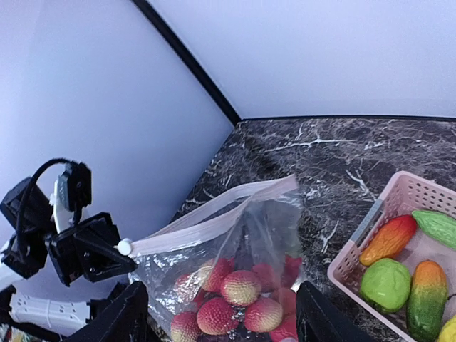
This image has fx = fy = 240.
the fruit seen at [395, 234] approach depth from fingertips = 16.5 centimeters
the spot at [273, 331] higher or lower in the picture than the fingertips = lower
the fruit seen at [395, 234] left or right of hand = right
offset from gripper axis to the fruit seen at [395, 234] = 26.1 centimeters right, 12.6 centimeters down
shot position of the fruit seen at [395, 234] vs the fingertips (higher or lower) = higher
